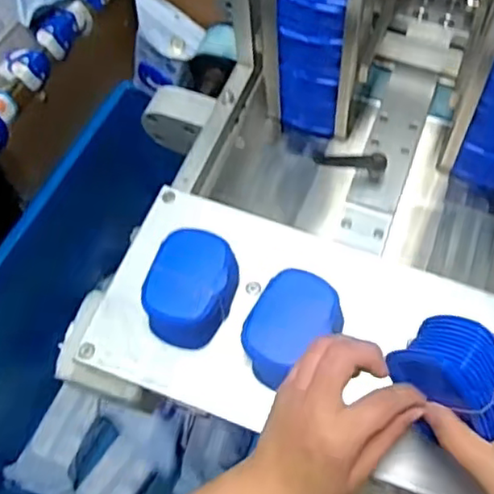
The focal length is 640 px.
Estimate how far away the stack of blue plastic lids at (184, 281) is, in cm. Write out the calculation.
Edge pixels: (190, 228), (190, 349)
Actual size ≈ 10.4 cm
Size in pixels = 349 − 228 = 121 px
Depth = focal length × actual size ÷ size in pixels = 640 × 10.4 ÷ 121 = 55.0 cm
